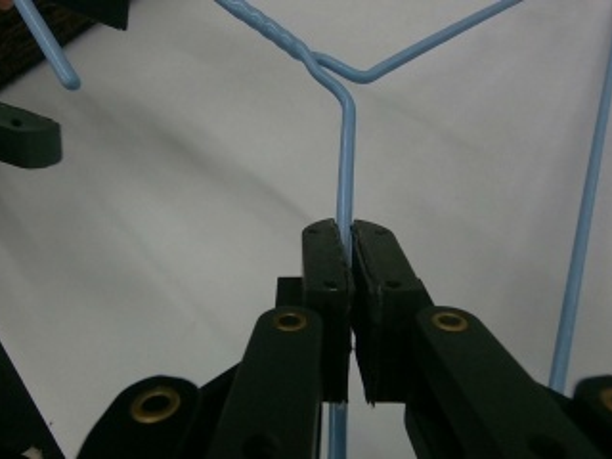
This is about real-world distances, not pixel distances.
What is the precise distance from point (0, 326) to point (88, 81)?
0.536ft

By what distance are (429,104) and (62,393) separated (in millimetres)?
221

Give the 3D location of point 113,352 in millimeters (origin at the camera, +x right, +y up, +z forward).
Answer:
(-86, -55, 185)

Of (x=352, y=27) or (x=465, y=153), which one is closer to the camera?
(x=465, y=153)

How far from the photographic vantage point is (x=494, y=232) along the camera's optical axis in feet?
0.582

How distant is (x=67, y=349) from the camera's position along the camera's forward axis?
0.623 ft

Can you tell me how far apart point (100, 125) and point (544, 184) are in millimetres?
246

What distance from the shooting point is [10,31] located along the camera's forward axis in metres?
0.271

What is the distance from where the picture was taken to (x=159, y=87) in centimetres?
26.0

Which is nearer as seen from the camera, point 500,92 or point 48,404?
point 48,404

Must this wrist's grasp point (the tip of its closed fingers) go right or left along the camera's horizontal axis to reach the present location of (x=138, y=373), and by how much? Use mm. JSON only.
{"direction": "left", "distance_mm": 81}

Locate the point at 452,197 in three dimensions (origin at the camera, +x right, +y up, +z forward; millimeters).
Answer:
(67, 14, 189)

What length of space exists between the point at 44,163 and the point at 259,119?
0.376 feet

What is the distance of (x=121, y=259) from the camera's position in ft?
0.679

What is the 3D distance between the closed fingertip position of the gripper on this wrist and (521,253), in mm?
99

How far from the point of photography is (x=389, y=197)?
0.195 meters

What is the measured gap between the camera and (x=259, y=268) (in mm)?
190

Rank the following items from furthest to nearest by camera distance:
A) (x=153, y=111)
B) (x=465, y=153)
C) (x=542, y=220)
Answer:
(x=153, y=111) > (x=465, y=153) > (x=542, y=220)

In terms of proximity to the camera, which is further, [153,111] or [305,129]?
[153,111]

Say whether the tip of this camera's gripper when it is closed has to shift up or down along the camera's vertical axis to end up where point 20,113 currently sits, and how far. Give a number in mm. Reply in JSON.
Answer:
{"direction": "up", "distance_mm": 45}

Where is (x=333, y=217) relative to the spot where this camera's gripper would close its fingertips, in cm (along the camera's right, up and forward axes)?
(0.4, 1.2, 8.4)

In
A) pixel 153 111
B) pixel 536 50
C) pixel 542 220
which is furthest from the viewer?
pixel 153 111

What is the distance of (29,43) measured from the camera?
282mm

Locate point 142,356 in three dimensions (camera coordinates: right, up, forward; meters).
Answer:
(-0.071, -0.056, 0.181)

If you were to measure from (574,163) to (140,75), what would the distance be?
25.3cm

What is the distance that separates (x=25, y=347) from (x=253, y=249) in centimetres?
11.6

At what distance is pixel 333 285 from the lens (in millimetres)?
71
